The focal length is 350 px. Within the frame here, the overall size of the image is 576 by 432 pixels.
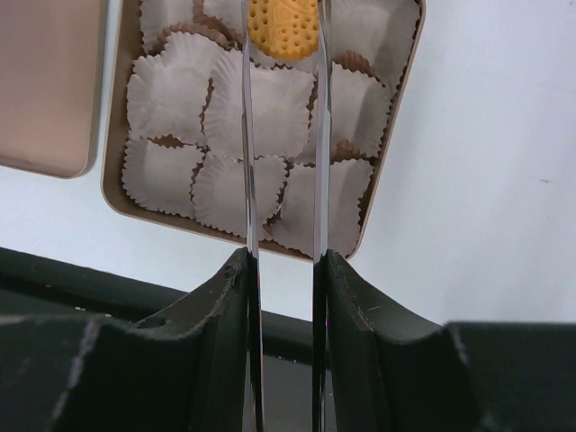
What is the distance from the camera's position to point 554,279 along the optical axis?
11.20 inches

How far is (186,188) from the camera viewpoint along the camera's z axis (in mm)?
271

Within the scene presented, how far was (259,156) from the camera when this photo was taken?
26.2 cm

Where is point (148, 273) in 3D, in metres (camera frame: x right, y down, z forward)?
(-0.130, 0.049, 0.316)

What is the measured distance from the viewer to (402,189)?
0.280 m

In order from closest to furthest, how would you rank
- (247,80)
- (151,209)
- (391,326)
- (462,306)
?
(391,326)
(247,80)
(151,209)
(462,306)

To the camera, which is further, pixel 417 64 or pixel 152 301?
pixel 152 301

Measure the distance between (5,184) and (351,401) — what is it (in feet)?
1.170

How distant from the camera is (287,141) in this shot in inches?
10.17

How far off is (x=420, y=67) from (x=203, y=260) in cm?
23.3

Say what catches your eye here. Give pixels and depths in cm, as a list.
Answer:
- tin [301,209]: 26.7 cm
- far-row paper cups [172,90]: 26.4 cm

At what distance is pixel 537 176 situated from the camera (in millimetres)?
268

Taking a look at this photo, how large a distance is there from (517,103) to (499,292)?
0.495 feet

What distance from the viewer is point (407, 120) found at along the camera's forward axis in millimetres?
267

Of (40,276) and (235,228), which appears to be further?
(40,276)

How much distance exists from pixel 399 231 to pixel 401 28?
14.8 cm

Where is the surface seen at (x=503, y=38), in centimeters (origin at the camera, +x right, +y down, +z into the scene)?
(15.2, -12.9, 24.9)

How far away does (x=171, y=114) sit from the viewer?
267 millimetres
